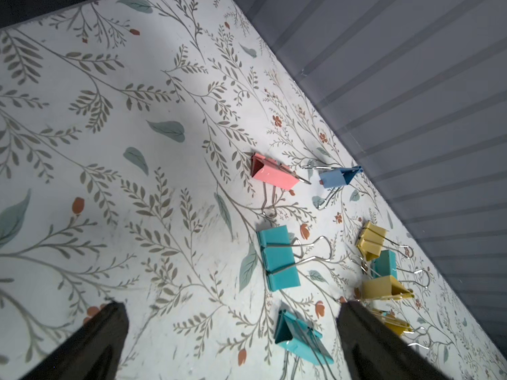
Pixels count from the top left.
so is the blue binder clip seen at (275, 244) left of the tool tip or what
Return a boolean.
false
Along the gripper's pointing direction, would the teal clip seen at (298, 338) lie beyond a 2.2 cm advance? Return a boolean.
true
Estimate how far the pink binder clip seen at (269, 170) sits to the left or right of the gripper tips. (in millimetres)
right: 39 mm
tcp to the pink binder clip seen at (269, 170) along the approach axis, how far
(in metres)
approx. 0.141 m
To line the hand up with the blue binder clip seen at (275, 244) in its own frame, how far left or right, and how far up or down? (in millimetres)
right: 42 mm, down: 49 mm
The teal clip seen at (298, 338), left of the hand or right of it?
right
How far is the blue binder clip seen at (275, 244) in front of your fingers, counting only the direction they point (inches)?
approx. 3.8 in
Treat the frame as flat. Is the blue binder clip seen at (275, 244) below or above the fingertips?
above
